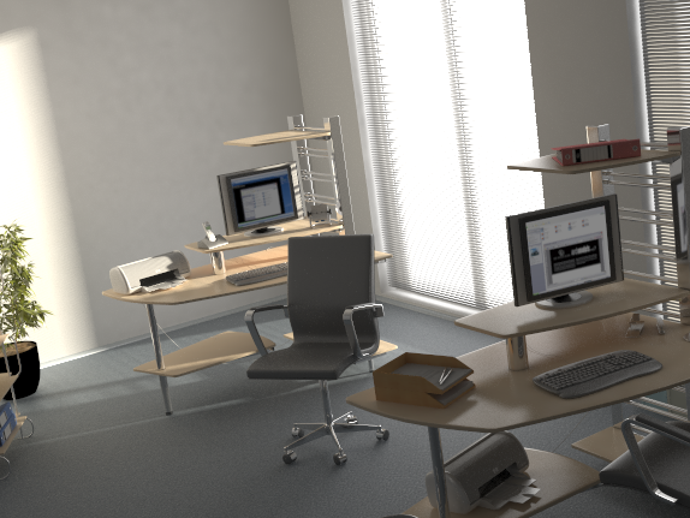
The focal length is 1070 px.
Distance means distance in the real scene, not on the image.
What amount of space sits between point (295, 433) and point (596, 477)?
2.03 m

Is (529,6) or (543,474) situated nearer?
(543,474)

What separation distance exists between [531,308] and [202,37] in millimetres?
4495

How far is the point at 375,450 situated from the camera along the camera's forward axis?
545 centimetres

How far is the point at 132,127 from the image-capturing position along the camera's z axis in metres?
7.88

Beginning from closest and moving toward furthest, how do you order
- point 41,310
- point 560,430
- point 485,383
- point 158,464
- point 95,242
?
point 485,383 < point 560,430 < point 158,464 < point 41,310 < point 95,242

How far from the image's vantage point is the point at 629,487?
3562 millimetres

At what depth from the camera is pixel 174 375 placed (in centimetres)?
622

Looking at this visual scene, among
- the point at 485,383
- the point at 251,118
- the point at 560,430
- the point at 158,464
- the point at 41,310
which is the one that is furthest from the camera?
the point at 251,118

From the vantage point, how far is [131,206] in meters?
7.94

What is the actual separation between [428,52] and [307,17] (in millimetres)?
1338

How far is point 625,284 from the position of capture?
454 cm

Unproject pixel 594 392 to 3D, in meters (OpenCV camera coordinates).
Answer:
(0.90, 0.48, 3.81)

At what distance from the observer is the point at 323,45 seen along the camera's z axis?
807cm

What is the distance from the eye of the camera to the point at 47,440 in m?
6.30

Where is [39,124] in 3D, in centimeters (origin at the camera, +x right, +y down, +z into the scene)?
(-209, -93, 753)

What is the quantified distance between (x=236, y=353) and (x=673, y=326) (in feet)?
9.50

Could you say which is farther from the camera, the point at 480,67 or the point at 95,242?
the point at 95,242

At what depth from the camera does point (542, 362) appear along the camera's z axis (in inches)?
166

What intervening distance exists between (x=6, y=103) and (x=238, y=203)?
76.6 inches

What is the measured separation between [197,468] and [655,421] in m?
2.86

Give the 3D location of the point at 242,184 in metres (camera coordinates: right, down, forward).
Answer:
(-0.62, -0.46, 6.59)

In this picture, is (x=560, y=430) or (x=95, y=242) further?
(x=95, y=242)
